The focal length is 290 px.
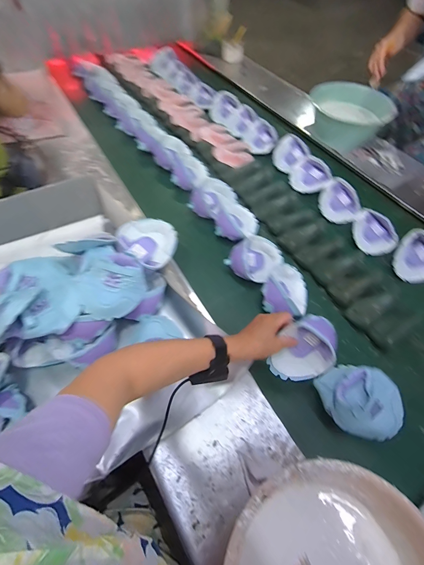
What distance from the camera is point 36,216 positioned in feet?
2.551

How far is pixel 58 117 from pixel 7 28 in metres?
0.481

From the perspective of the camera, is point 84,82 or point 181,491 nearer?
point 181,491

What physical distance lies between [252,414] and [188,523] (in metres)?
0.210

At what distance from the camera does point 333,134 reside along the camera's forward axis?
117.7 cm

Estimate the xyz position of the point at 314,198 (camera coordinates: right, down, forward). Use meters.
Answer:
(0.357, -0.291, 0.996)

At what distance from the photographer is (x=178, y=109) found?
4.111ft

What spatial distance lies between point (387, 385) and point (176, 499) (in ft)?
1.460

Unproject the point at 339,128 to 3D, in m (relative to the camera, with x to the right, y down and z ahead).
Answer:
(0.521, -0.630, 1.170)

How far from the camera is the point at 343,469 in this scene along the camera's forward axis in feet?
1.434

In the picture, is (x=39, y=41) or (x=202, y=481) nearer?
(x=202, y=481)

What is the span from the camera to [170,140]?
1.101 m

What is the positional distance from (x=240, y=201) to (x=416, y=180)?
661 mm

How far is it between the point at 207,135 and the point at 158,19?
0.989 m

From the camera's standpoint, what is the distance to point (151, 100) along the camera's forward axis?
1.364 meters

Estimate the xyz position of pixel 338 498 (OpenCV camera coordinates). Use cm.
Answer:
(21.5, 36.8, 48.8)

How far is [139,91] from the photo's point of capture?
4.570 feet

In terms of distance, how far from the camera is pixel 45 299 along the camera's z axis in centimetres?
57.5

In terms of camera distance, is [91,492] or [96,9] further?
[96,9]

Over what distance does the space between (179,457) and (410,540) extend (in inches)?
15.25

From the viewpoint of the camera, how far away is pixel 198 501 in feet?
1.650

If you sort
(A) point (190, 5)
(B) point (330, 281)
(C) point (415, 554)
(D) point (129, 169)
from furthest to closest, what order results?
1. (A) point (190, 5)
2. (D) point (129, 169)
3. (B) point (330, 281)
4. (C) point (415, 554)

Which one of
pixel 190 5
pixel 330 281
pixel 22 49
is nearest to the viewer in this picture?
pixel 330 281
